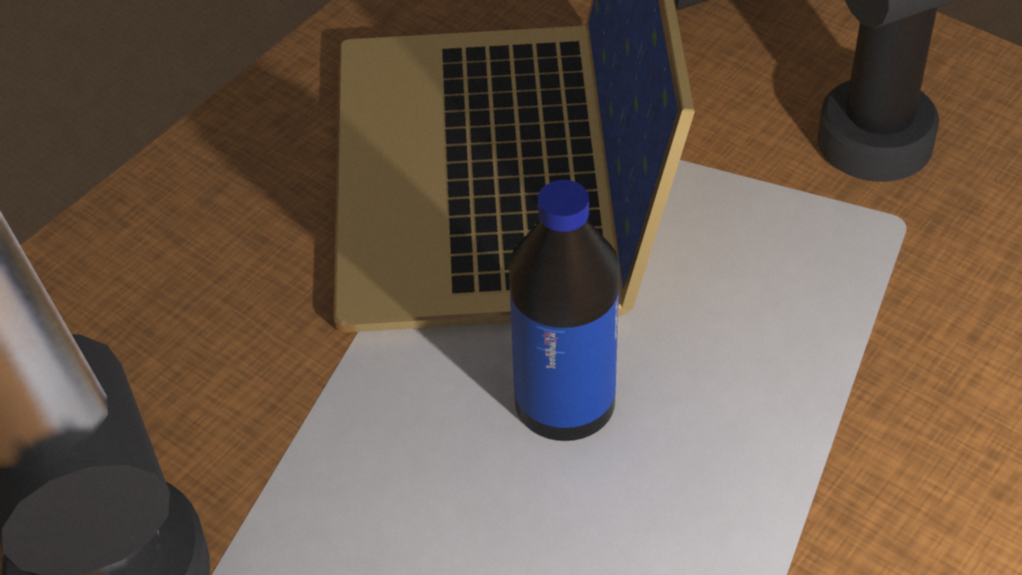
Say the depth of the laptop seen at [488, 152]. I need it in meters. No need to be exact. Digits only.
=> 1.3
Say the depth of point [612, 119]. I need it in meters. No need to be exact. Digits only.
=> 1.3
Say the depth of the bottle seen at [564, 319]. I need it in meters. No need to be exact. Digits only.
=> 1.0
Say the depth of point [533, 276]. I need it in meters. No need to be exact. Digits only.
=> 1.0
Say the depth of point [853, 20]. I need it in meters. No need to be exact. Digits only.
=> 1.4
Say the depth of point [376, 179]. I need it in meters. No need to be exact. Digits only.
=> 1.3
Depth reading at point [636, 59]? I need it in meters. No need to be exact. Digits only.
=> 1.2
Does the gap between the lens and point [642, 405] exceed 2 m? Reply YES or NO.
=> NO
